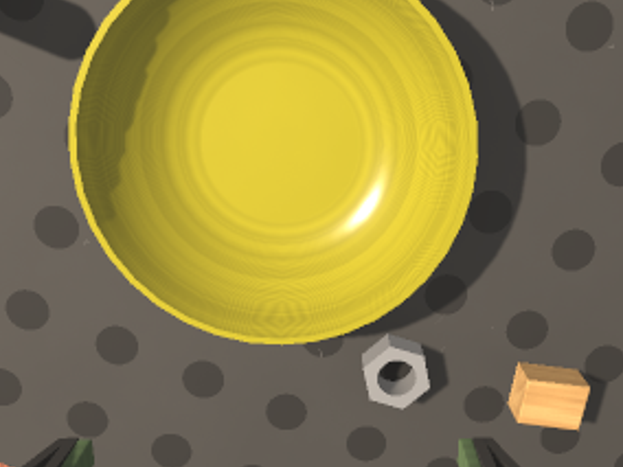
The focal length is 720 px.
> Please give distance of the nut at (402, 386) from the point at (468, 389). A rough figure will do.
4 cm.
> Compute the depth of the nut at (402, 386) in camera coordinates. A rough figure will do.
38 cm.
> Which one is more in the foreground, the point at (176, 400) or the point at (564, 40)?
The point at (564, 40).
